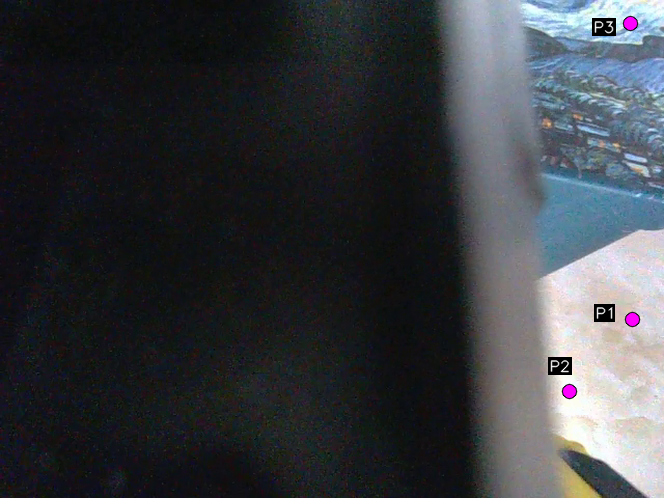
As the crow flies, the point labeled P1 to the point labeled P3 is 0.116 meters.
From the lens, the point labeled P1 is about 0.171 meters away.
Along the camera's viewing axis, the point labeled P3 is 0.118 meters out.
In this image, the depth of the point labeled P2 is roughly 0.154 meters.
